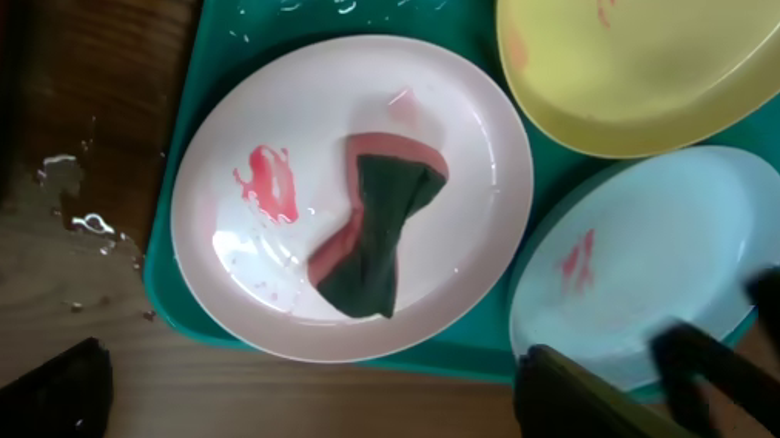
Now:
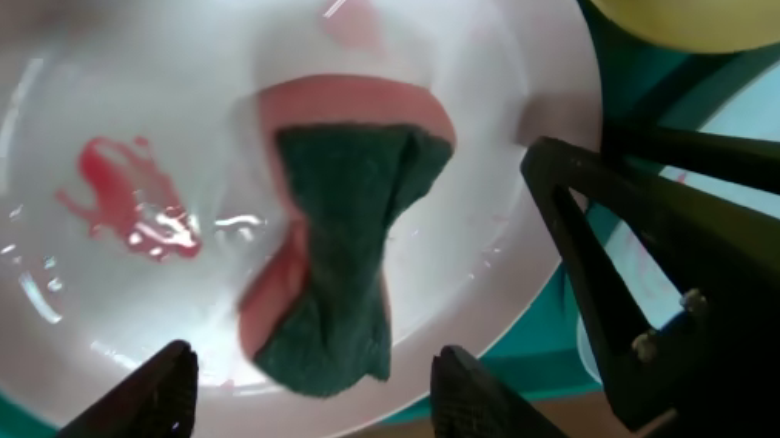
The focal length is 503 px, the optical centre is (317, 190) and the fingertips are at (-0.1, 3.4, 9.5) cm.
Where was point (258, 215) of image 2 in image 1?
[335, 204]
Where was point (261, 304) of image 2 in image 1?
[325, 257]
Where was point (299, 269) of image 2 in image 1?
[354, 237]
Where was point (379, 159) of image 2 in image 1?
[407, 178]
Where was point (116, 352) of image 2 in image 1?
[236, 276]
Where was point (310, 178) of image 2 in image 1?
[371, 181]
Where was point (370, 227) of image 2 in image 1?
[397, 214]
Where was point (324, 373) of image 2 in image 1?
[358, 301]
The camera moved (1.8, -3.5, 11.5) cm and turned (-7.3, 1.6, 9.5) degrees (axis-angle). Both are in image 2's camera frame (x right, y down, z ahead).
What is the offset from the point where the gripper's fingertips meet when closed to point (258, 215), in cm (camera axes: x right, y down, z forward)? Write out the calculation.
In image 1: (335, 204)
Lens distortion: small
Corrected for the turn = (335, 204) rotated by (7.3, -1.6, -9.5) degrees = (318, 138)
Shift in y = 138 − 215 = -77 px
Pixels from centre = 138 − 190 = -52 px
Depth = (focal length × move down − pixels from centre × move ahead) / shift = (503 × (-3.5) − (-52) × 11.5) / (-77) = (-1760.5 − (-598)) / (-77) = -1162.5 / (-77) = 15.1 cm
Right of the camera = (x − centre x) × depth / focal length = (258 − 317) × 15.1 / 503 = -1.8 cm
Down from the camera = (y − centre y) × depth / focal length = (215 − 190) × 15.1 / 503 = 0.8 cm
Offset = (right, down, depth) − fingertips = (-1.8, 0.8, 15.1) − (-0.1, 3.4, 9.5) = (-1.7, -2.6, 5.6) cm
Between the fingers? no
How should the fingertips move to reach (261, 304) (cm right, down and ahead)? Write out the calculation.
In image 1: (325, 257)
Lens distortion: small
Corrected for the turn = (325, 257) rotated by (7.3, -1.6, -9.5) degrees = (317, 192)
Shift in y = 192 − 304 = -112 px
Pixels from centre = 192 − 190 = 2 px
Depth = (focal length × move down − pixels from centre × move ahead) / shift = (503 × (-3.5) − 2 × 11.5) / (-112) = (-1760.5 − 23) / (-112) = -1783.5 / (-112) = 15.9 cm
Right of the camera = (x − centre x) × depth / focal length = (261 − 317) × 15.9 / 503 = -1.8 cm
Down from the camera = (y − centre y) × depth / focal length = (304 − 190) × 15.9 / 503 = 3.6 cm
Offset = (right, down, depth) − fingertips = (-1.8, 3.6, 15.9) − (-0.1, 3.4, 9.5) = (-1.7, 0.2, 6.4) cm
Between the fingers? no
